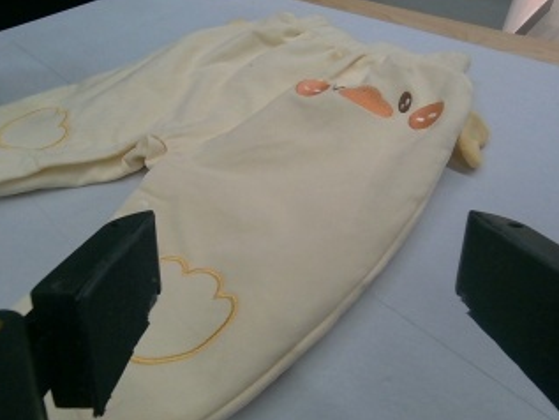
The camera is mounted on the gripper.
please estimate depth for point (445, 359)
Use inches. 6.8 inches.
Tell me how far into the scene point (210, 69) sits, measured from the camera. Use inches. 13.9 inches.
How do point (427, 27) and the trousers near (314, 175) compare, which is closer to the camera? The trousers near (314, 175).
